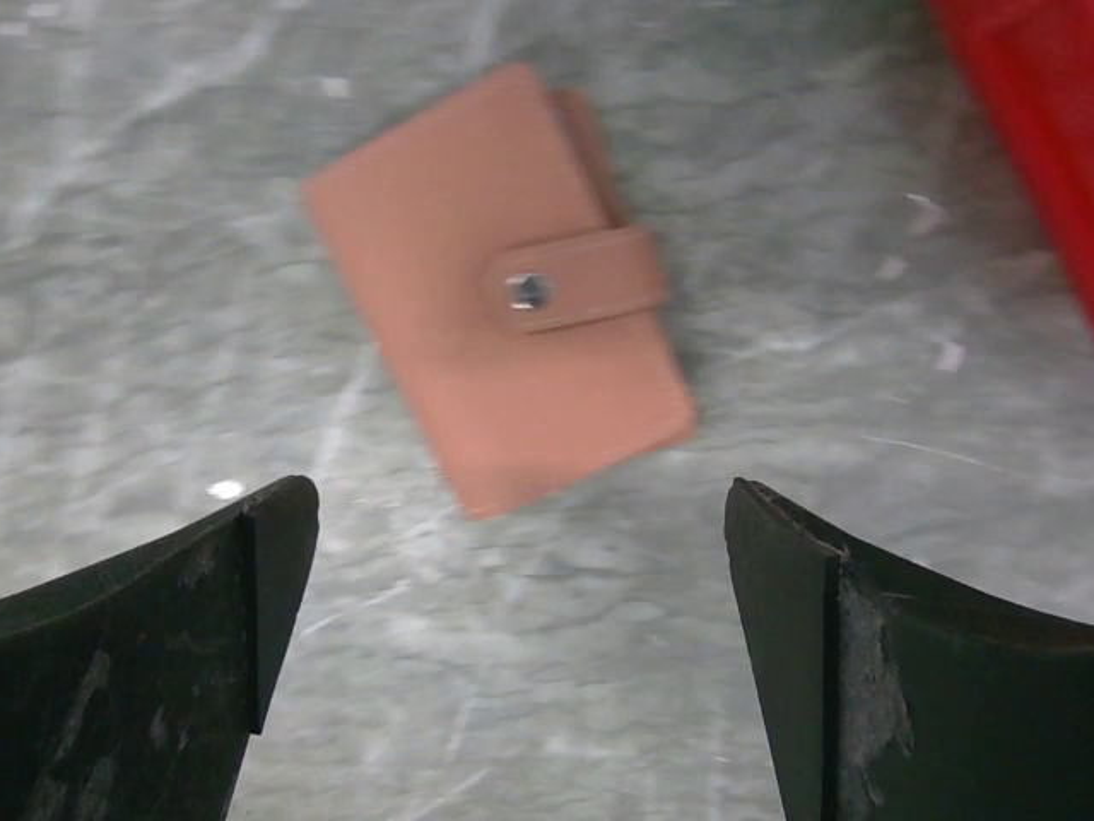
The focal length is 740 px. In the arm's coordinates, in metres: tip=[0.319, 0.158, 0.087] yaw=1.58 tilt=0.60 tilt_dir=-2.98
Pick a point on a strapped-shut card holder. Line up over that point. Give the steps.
Strapped-shut card holder: at (501, 283)
Where the gripper would land: (549, 417)
Offset right in the picture ≈ -0.012 m
Offset up in the picture ≈ 0.037 m
Picture right, in the arm's axes = (cos(yaw), sin(yaw)) = (cos(1.58), sin(1.58)) = (-0.009, 1.000)
Picture up, in the arm's axes = (-sin(yaw), cos(yaw)) = (-1.000, -0.009)
Move = offset right × picture right + offset up × picture up = -0.012 × (-0.009, 1.000) + 0.037 × (-1.000, -0.009) = (-0.037, -0.012) m
Goal = tip + move = (0.319, 0.158) + (-0.037, -0.012) = (0.282, 0.146) m
Length of the move = √((-0.037)² + (-0.012)²) = 0.039 m
Lined up before the move (within 0.02 m)? 0.039 ≥ 0.02, so no
